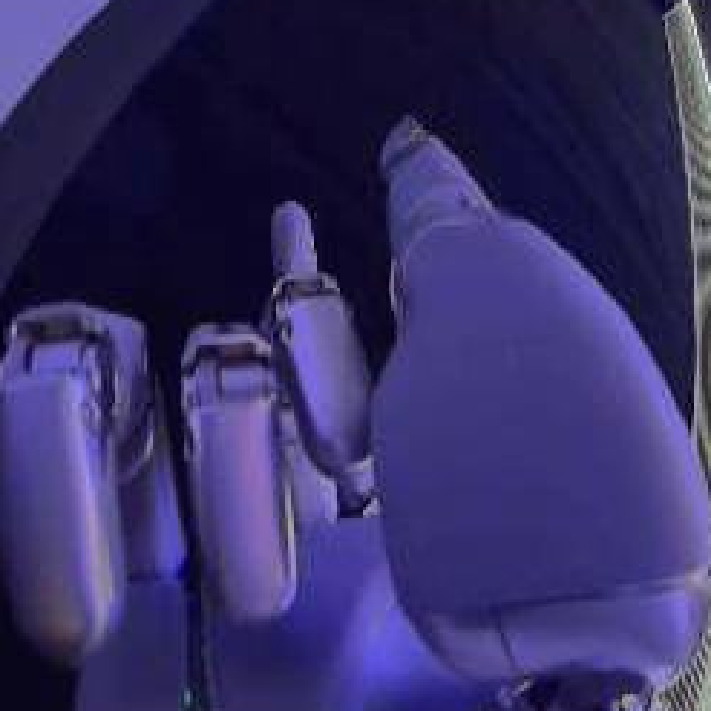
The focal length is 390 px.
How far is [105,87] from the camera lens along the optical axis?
0.718 ft

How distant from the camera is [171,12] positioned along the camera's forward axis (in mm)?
241

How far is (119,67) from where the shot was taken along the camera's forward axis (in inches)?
8.73

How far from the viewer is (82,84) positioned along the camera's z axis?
0.629ft
